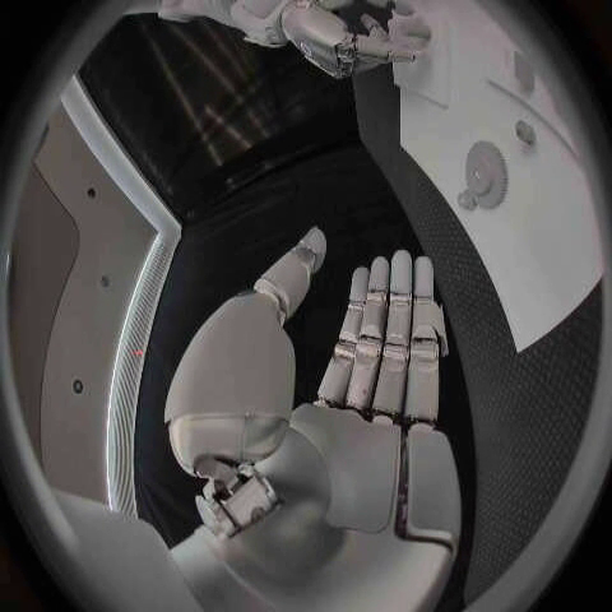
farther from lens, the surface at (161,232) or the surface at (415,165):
the surface at (161,232)
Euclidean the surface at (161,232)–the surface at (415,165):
189.1 cm
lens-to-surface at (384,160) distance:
44.4 cm
